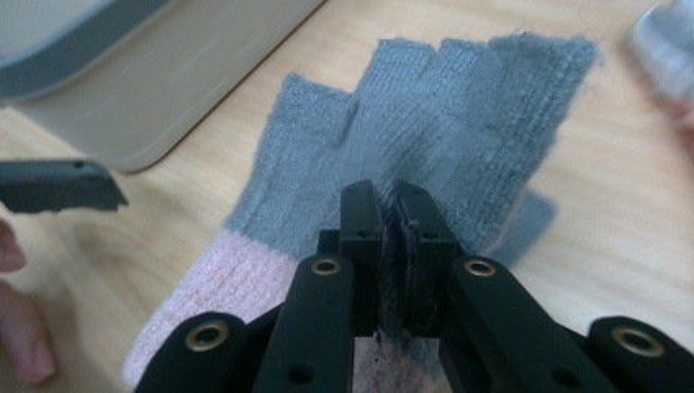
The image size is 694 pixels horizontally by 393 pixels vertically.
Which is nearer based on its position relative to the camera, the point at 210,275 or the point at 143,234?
the point at 210,275

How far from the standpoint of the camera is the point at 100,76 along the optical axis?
166mm

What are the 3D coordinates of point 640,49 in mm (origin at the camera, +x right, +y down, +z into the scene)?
(162, -81, 195)

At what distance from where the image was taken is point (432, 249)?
7.4cm

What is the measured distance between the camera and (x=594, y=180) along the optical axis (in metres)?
0.176

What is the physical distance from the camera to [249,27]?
0.227 metres

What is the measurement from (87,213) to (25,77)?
9.0cm

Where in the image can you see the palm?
(459, 105)

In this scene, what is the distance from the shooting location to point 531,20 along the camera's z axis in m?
0.239

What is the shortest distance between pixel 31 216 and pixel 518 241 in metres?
0.275

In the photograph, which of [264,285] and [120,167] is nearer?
[264,285]

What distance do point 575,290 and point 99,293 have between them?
23.0 centimetres

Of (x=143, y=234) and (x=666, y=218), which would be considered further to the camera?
(x=143, y=234)

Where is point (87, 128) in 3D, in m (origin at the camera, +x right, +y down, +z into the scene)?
(-0.132, -0.035, 0.181)

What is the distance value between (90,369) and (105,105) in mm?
127

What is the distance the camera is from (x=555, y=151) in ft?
0.615

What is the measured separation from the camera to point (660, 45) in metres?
0.186

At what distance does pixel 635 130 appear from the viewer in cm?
18.7
